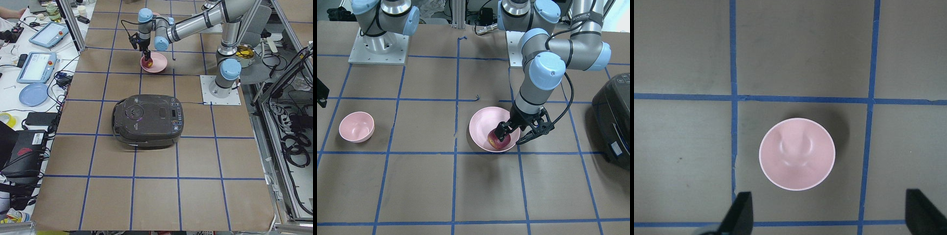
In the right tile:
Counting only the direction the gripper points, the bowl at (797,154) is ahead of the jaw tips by 27.3 cm.
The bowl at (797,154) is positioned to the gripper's left.
